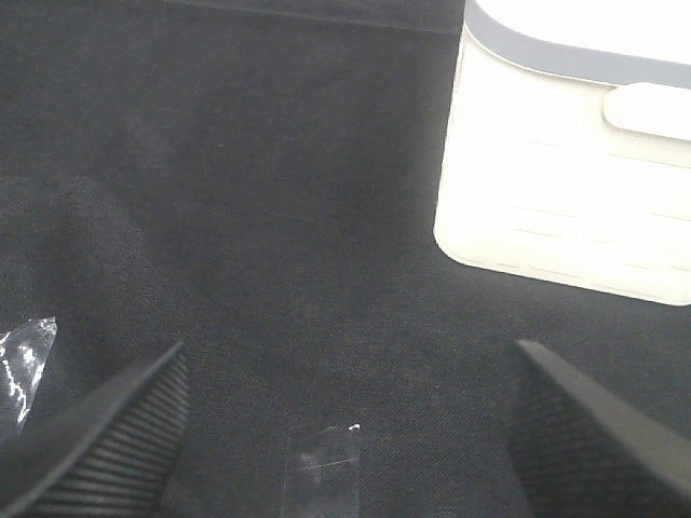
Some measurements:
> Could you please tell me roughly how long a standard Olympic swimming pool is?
50 metres
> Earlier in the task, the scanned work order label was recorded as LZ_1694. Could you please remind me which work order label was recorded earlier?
LZ_1694
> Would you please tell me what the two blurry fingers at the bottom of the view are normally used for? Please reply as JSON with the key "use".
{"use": "gripping and holding objects"}
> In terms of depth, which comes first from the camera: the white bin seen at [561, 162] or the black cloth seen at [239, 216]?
the white bin
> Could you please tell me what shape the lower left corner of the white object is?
Rounded
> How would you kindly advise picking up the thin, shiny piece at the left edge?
Pinch it gently by an edge
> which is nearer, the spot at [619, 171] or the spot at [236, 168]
the spot at [619, 171]
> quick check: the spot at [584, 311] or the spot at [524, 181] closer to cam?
the spot at [524, 181]
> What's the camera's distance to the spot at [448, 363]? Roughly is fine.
~40 cm
